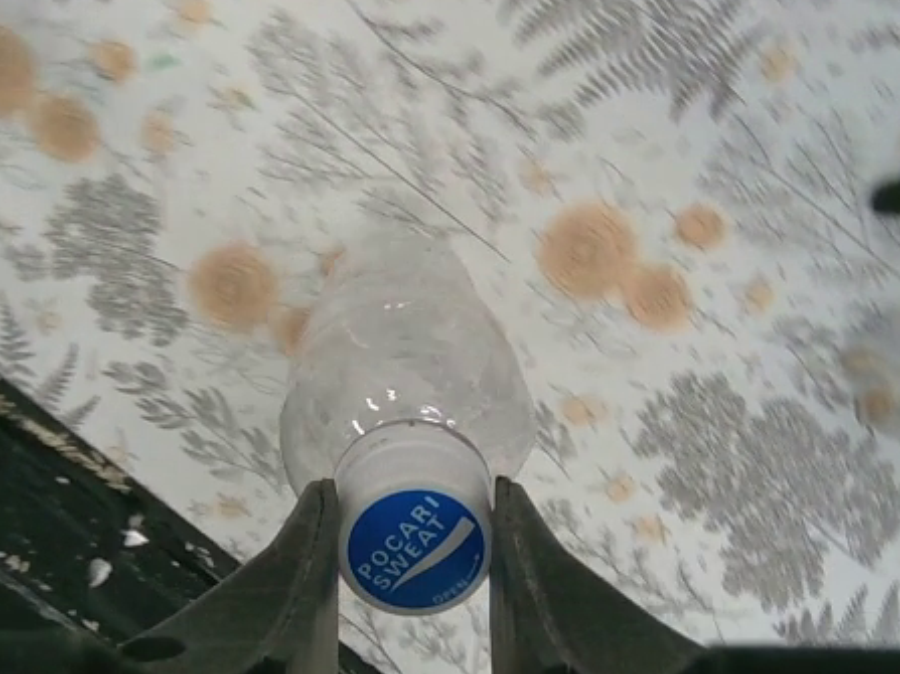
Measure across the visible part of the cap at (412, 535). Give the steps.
Real span: about 3.6 cm
Edge pixels: (412, 421), (412, 614)
Span in the image = 614 - 421 = 193 px
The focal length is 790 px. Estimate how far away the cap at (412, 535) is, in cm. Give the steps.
Distance from the camera = focal length * real span / span in the image = 790 * 3.6 / 193 = 14.7 cm
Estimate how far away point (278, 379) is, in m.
0.39
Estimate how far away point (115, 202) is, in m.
0.37
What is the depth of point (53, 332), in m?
0.39
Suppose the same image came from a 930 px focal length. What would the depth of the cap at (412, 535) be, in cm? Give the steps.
Distance from the camera = focal length * real span / span in the image = 930 * 3.6 / 193 = 17.3 cm
